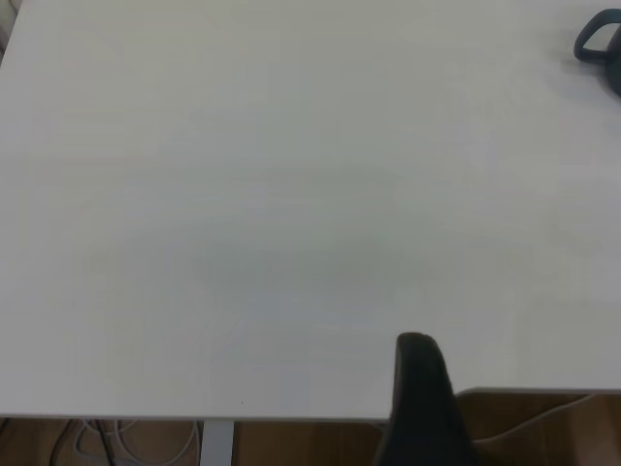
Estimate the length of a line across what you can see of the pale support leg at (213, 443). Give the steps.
Real span ≈ 6.2 cm
Opposite edges: (202, 442), (231, 445)
Apparent span = sqrt((231 - 202)^2 + (445 - 442)^2) = 29 px
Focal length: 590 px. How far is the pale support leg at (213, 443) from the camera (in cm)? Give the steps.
Depth = focal length * real span / apparent span = 590 * 6.2 / 29 = 126.1 cm
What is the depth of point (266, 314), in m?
0.481
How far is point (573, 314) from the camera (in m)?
0.479
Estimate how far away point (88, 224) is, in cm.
51.9
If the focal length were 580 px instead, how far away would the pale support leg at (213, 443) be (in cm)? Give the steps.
Depth = focal length * real span / apparent span = 580 * 6.2 / 29 = 124.0 cm
